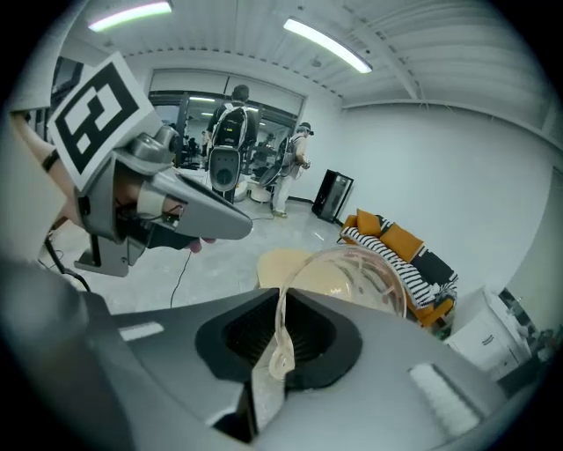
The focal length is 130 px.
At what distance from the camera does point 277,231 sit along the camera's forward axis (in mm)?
1908

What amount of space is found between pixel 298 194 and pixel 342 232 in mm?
1834

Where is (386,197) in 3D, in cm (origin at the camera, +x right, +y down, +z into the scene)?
(163.3, -41.6, 176.8)

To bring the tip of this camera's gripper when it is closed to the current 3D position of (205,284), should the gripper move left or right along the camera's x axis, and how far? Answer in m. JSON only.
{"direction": "left", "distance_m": 0.609}

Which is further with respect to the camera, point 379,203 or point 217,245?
point 379,203

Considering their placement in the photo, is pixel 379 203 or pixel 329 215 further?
pixel 329 215

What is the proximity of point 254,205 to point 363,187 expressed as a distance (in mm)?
2069

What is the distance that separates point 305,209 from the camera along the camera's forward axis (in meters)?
3.048

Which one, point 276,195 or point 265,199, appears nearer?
point 276,195

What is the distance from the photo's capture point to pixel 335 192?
2.471m

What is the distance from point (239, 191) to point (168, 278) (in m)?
1.929

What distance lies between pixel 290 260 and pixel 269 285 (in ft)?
0.775

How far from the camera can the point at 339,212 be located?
2.679 meters

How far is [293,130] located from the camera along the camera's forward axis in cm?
272.2

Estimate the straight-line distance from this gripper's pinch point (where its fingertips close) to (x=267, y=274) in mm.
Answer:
589

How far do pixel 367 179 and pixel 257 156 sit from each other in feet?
7.956

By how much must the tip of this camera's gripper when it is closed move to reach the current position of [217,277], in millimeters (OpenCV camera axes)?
(-540, 397, 896)

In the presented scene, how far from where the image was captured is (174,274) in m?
0.872

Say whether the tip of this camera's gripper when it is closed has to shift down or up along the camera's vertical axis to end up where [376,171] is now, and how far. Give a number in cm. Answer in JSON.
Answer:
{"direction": "up", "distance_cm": 96.1}

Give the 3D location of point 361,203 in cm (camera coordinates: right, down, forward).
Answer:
(143.5, -36.7, 220.0)

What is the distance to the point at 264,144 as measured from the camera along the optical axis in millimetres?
2832

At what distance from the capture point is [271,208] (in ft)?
8.506

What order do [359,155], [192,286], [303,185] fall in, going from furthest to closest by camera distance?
[303,185]
[359,155]
[192,286]

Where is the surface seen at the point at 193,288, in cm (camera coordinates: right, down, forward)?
(-68.6, 49.1, 84.2)

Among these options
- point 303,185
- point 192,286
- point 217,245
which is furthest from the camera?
point 303,185

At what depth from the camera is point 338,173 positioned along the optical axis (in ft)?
7.559

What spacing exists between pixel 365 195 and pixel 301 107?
7.830ft
